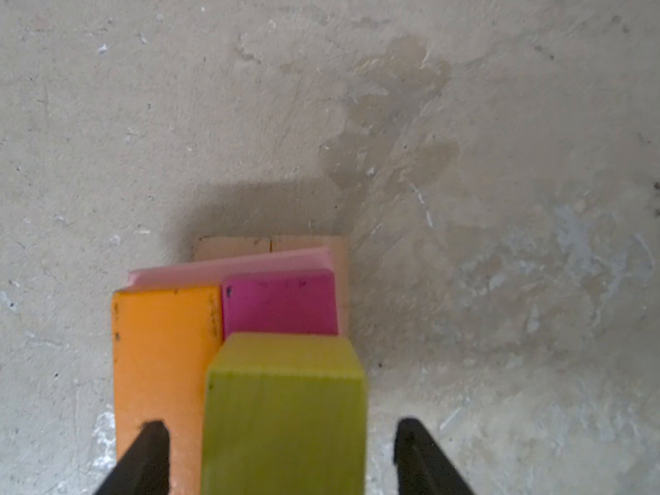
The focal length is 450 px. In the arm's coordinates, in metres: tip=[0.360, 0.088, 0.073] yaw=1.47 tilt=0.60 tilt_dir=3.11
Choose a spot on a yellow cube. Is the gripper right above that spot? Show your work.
Yellow cube: at (285, 452)
Going straight down, the gripper lands at: (273, 448)
Offset right in the picture ≈ 0.004 m
Offset up in the picture ≈ 0.004 m
Picture right, in the arm's axes = (cos(yaw), sin(yaw)) = (cos(1.47), sin(1.47)) = (0.101, 0.995)
Picture up, in the arm's axes = (-sin(yaw), cos(yaw)) = (-0.995, 0.101)
Move = offset right × picture right + offset up × picture up = 0.004 × (0.101, 0.995) + 0.004 × (-0.995, 0.101) = (-0.004, 0.004) m
Target = tip + move = (0.360, 0.088) + (-0.004, 0.004) = (0.356, 0.092) m
Length of the move = √((-0.004)² + 0.004²) = 0.006 m
Lined up (within 0.02 m)? 0.006 < 0.02, so yes
